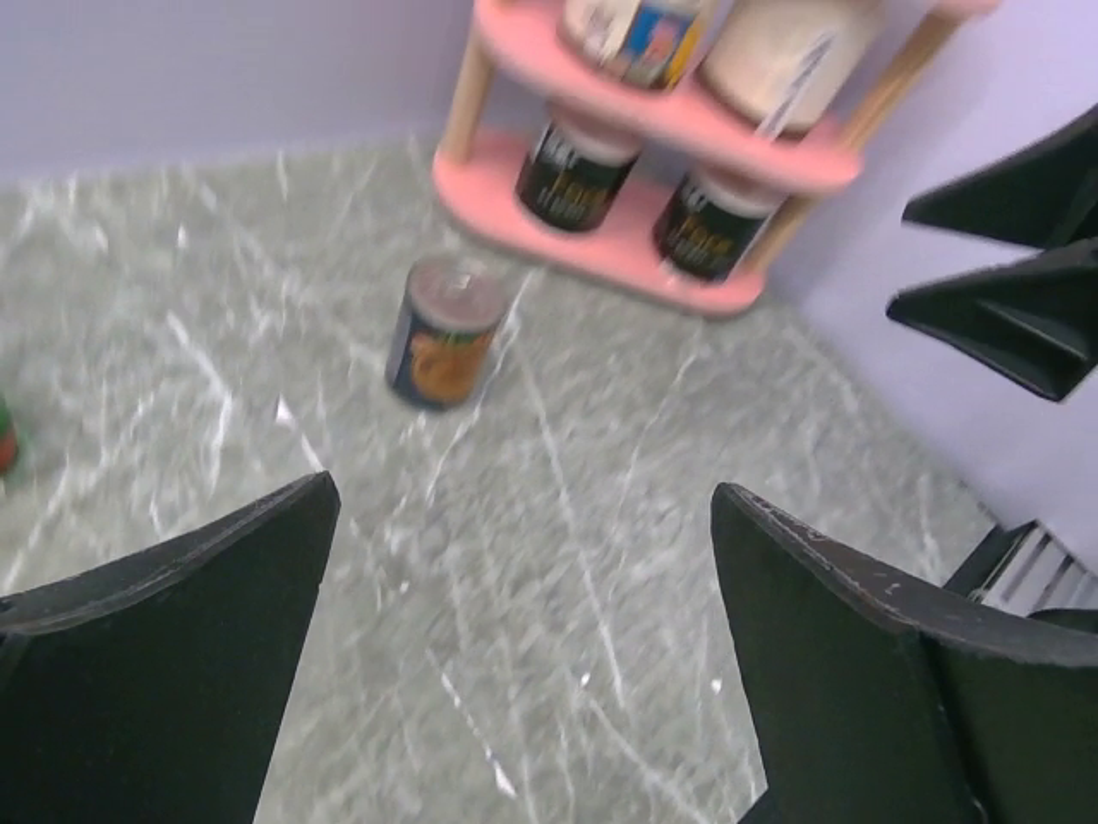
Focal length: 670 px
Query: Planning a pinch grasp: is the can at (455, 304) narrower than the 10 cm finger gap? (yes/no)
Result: yes
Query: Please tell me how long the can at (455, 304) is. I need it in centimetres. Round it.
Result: 12 cm
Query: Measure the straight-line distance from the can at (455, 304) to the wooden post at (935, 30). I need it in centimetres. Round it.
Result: 47 cm
